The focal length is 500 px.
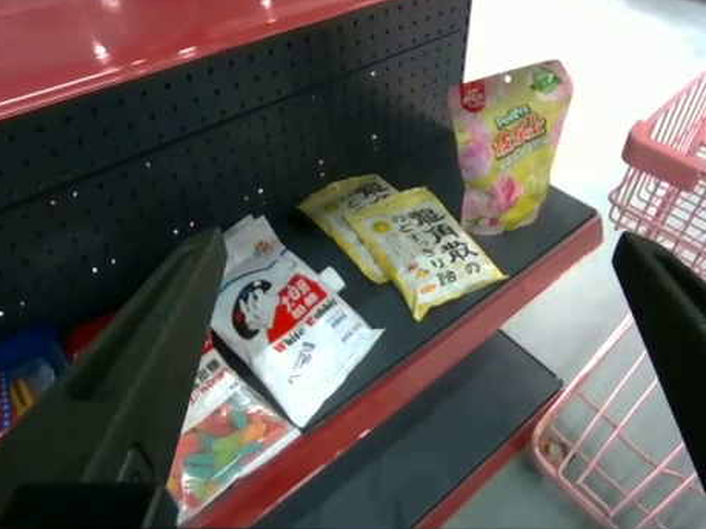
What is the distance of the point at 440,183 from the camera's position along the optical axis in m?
0.742

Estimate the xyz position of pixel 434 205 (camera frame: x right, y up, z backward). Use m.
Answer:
(0.112, 0.078, -0.683)

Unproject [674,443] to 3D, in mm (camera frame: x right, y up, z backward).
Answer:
(576, -321, -867)

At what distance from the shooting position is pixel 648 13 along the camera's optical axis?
245.6 centimetres

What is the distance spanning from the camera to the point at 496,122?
1.933 feet

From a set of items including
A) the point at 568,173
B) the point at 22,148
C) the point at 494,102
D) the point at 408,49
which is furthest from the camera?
the point at 568,173

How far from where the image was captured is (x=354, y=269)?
629 millimetres

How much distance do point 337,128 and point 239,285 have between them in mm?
269

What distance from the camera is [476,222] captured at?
0.653 meters

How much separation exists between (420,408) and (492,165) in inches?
18.19

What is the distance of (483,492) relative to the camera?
2.809 feet

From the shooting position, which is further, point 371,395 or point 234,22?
point 371,395

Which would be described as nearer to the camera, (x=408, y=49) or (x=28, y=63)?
(x=28, y=63)

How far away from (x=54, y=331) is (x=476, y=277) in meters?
0.473

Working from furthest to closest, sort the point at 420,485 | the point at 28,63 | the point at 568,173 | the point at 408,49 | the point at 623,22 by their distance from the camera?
the point at 623,22 → the point at 568,173 → the point at 420,485 → the point at 408,49 → the point at 28,63

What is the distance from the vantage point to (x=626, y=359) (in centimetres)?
100.2

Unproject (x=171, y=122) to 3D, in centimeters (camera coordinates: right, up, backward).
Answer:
(-19.2, 15.1, -55.7)

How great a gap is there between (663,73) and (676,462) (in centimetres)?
184.9

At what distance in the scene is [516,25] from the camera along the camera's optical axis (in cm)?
237.8

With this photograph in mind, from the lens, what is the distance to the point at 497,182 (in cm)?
61.5

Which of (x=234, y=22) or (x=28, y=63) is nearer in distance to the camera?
(x=28, y=63)

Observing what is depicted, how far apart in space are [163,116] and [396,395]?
385mm

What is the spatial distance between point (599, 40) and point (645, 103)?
0.542m
